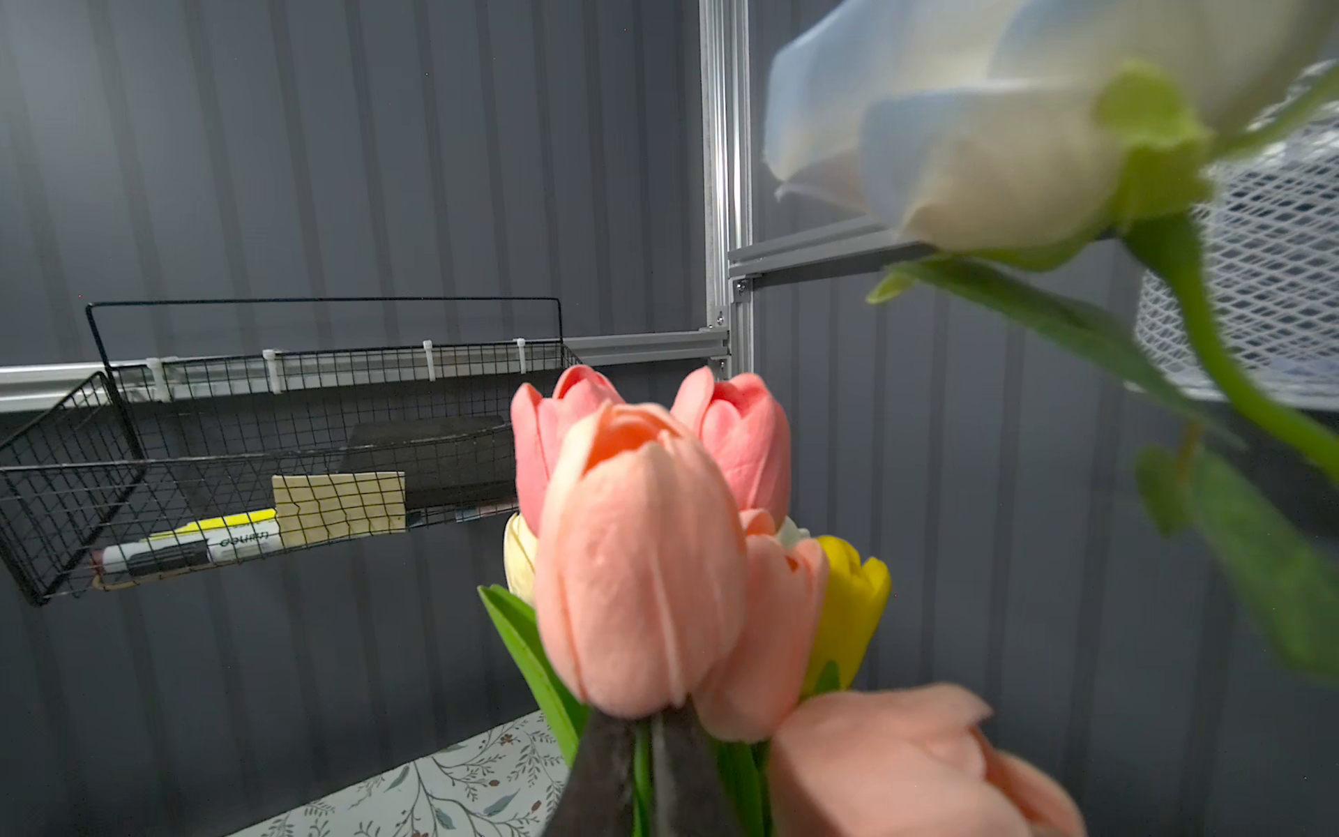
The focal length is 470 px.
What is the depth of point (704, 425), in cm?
11.7
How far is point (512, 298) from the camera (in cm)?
50.8
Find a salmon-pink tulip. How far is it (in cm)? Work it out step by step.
Pixel: (639, 573)
Opposite edges: (538, 556), (746, 566)
Size in pixels = sqrt((746 - 538)**2 + (566 - 556)**2) = 208 px
Physical size ~ 3.4 cm
Distance = focal length * physical size / size in pixels = 470 * 3.4 / 208 = 7.7 cm
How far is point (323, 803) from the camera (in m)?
0.42
